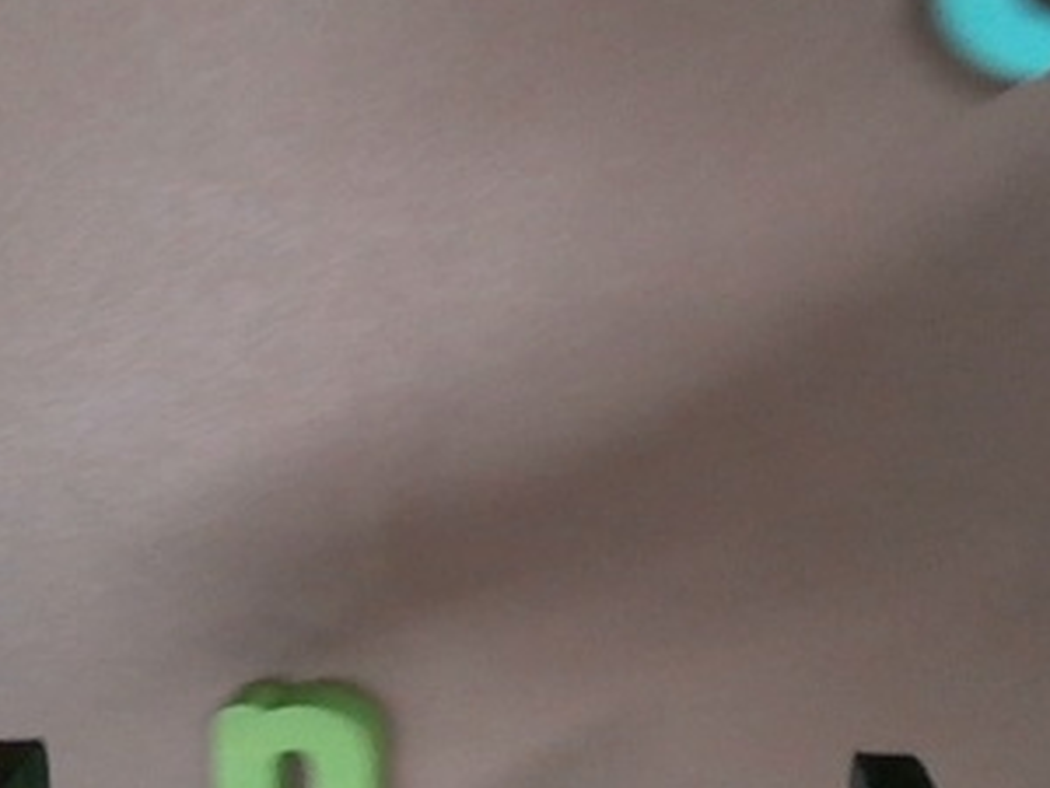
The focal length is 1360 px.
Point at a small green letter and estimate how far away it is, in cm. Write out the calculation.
Pixel: (295, 744)
Edges: (211, 772), (383, 772)
Apparent size = 383 - 211 = 172 px
Real size ~ 2.5 cm
Depth = focal length * real size / apparent size = 1360 * 2.5 / 172 = 19.8 cm
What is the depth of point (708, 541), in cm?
19.7
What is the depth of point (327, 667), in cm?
20.3
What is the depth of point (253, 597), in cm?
20.2
